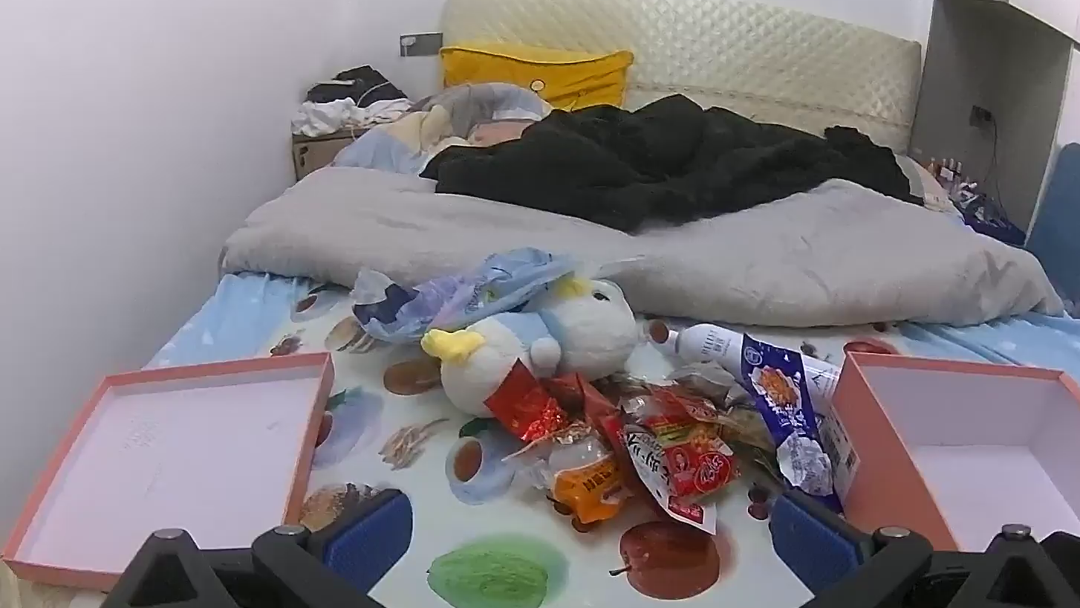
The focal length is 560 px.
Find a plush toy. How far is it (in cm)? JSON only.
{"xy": [579, 327], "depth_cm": 55.2}
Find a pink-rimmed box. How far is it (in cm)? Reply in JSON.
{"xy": [208, 451], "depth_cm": 46.2}
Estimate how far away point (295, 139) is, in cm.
156.2
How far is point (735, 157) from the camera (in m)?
0.914
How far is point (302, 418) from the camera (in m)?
0.518
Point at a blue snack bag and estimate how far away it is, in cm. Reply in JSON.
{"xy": [769, 374], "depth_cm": 51.7}
